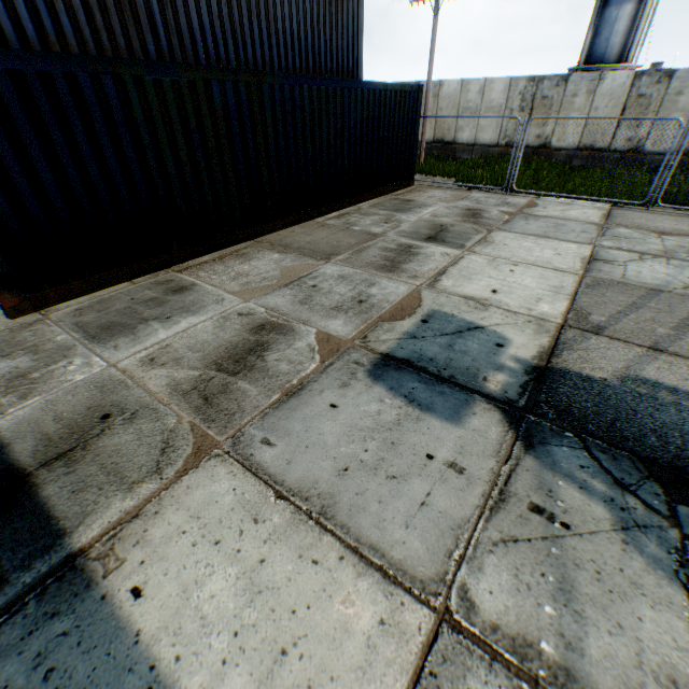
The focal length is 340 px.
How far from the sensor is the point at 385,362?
13.0 ft

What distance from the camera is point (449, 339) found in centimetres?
436

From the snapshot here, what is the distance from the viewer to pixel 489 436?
3.07 m

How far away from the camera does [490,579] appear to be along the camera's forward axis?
84.3 inches

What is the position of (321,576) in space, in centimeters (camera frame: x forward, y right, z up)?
(216, -15, -145)

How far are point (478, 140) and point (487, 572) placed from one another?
2159 cm

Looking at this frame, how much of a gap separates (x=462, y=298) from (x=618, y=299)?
7.71 ft

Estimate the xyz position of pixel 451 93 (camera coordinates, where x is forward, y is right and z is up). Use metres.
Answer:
(18.34, 5.70, 13.39)

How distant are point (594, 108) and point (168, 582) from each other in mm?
21740

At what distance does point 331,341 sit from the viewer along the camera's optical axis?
171 inches

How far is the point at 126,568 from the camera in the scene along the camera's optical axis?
2.20 metres

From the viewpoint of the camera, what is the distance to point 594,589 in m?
2.09

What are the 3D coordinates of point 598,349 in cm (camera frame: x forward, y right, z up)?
(416, 306, -6)

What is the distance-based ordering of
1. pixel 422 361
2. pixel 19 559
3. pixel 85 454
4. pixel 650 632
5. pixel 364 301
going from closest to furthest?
pixel 650 632 < pixel 19 559 < pixel 85 454 < pixel 422 361 < pixel 364 301

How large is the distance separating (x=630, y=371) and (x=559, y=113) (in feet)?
59.3

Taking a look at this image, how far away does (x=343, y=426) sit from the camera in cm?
317

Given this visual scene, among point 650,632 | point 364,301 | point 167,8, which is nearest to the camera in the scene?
point 650,632

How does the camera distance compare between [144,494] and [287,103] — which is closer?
[144,494]

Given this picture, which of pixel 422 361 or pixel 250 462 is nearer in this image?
pixel 250 462

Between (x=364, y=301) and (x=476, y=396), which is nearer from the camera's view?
(x=476, y=396)

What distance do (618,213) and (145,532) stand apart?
12318 mm

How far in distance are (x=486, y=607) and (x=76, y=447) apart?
337cm

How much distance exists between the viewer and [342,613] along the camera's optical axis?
2.00 metres
